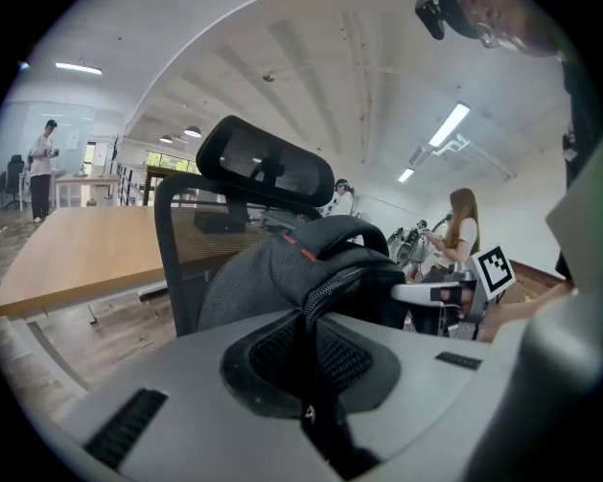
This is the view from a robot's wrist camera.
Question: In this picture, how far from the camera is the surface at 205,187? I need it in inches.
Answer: 11.9 inches.

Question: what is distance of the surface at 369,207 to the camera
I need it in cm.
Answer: 535.6 centimeters.

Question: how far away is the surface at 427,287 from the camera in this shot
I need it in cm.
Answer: 15.2 centimeters.

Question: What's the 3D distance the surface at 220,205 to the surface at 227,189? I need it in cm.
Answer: 4.9 centimeters.

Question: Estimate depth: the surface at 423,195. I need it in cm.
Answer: 445.9 centimeters.

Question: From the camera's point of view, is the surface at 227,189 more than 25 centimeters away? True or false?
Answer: True.

